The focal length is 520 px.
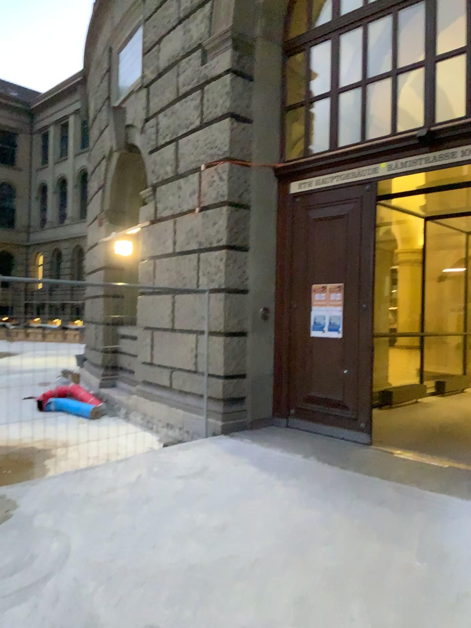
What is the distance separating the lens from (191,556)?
10.2 ft

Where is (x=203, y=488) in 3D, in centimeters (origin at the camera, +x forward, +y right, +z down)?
(413, -25, 143)

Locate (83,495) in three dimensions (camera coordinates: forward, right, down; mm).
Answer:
(3977, -1153, 1437)

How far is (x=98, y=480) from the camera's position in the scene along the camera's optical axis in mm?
4223

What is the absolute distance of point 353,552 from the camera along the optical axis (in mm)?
3164

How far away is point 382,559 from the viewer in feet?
10.1

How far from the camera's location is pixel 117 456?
488cm

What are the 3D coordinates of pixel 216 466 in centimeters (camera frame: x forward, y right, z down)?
(455, -16, 139)

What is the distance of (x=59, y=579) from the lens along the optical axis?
2.81 m

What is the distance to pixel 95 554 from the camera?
3129 mm

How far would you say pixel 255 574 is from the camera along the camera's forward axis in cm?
288

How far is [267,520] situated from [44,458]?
2.09 meters

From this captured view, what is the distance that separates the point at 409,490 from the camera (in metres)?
4.16

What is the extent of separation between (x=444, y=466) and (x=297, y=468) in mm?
1391
